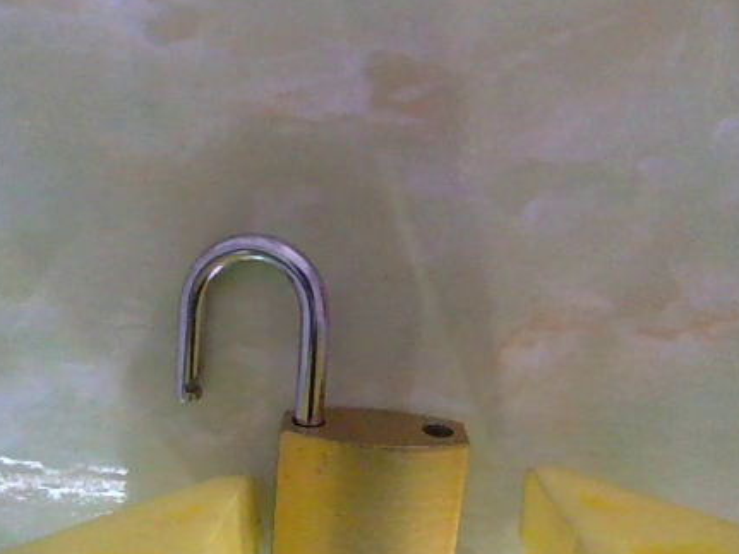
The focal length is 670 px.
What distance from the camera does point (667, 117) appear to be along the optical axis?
88 millimetres

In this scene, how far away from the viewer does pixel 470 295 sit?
9.2 centimetres

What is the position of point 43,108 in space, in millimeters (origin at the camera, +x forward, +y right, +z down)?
(85, -42, -22)

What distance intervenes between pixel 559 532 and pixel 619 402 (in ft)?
0.08

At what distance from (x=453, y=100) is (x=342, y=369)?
0.130 ft

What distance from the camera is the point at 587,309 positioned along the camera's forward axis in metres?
0.09

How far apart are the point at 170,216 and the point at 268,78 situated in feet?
0.07

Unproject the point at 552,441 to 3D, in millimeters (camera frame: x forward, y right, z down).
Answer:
(97, 26, 24)

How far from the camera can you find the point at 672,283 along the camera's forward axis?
0.09 metres

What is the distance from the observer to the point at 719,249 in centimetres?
9.2

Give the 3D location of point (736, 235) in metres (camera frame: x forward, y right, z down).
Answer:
(0.092, 0.051, -0.006)

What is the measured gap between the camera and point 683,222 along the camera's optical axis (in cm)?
9.1

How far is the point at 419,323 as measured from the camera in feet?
0.30

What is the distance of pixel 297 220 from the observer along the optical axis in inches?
3.51

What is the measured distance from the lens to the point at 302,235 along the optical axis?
0.09m

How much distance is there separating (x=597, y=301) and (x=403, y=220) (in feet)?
0.10

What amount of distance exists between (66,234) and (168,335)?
1.9 centimetres

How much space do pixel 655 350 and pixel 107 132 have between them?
0.265 ft
